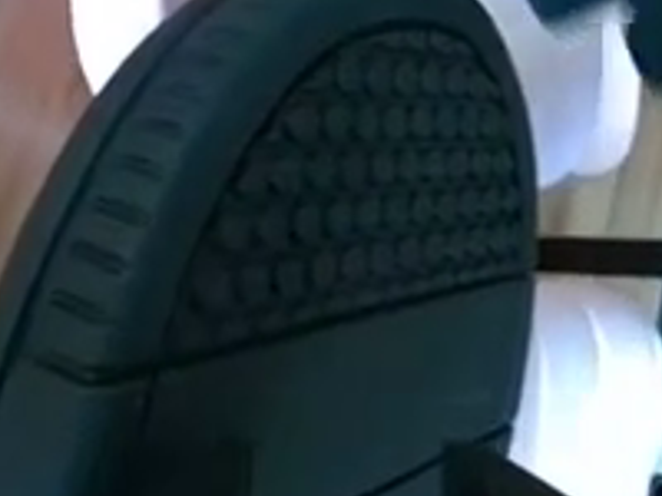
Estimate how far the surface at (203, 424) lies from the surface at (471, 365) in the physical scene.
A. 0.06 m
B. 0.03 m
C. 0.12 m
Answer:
A
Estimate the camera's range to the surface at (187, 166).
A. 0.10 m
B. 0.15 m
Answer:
A
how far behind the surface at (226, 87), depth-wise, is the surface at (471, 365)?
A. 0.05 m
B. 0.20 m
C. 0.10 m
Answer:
A
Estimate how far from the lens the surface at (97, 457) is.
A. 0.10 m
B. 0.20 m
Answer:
A
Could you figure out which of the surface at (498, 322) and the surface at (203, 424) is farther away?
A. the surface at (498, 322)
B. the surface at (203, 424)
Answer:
A
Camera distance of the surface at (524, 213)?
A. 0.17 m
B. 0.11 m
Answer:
A
